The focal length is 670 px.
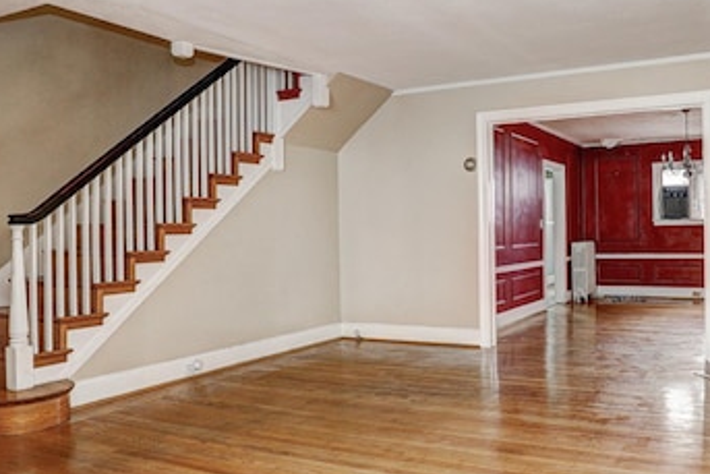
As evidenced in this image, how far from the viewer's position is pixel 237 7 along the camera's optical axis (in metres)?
4.17

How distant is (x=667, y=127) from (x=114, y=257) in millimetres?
7326

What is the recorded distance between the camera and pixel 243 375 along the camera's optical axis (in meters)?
5.51

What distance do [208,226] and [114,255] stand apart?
0.71 meters

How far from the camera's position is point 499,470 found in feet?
10.3

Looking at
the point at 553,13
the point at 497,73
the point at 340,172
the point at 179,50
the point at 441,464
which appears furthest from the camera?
the point at 340,172

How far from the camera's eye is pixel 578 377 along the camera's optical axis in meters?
4.89

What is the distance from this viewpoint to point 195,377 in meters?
5.48

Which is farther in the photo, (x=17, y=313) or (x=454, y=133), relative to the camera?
(x=454, y=133)

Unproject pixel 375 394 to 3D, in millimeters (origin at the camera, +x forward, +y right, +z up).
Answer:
(4740, 165, -1090)

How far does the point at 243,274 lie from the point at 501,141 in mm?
3306

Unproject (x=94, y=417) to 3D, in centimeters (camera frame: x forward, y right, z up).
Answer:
(449, -157, -111)

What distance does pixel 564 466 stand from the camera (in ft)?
10.2

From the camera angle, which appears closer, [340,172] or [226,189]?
[226,189]

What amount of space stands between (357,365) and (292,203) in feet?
5.53

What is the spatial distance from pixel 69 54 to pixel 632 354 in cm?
537

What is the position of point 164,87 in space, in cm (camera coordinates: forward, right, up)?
(673, -177, 143)

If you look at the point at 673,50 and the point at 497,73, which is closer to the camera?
the point at 673,50

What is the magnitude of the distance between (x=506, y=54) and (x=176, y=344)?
11.2ft

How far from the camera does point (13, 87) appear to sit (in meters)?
5.50

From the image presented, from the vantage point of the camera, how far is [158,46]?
6.68m

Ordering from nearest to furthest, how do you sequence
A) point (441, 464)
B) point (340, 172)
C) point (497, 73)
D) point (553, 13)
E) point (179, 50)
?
1. point (441, 464)
2. point (553, 13)
3. point (179, 50)
4. point (497, 73)
5. point (340, 172)

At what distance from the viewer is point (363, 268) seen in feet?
22.6
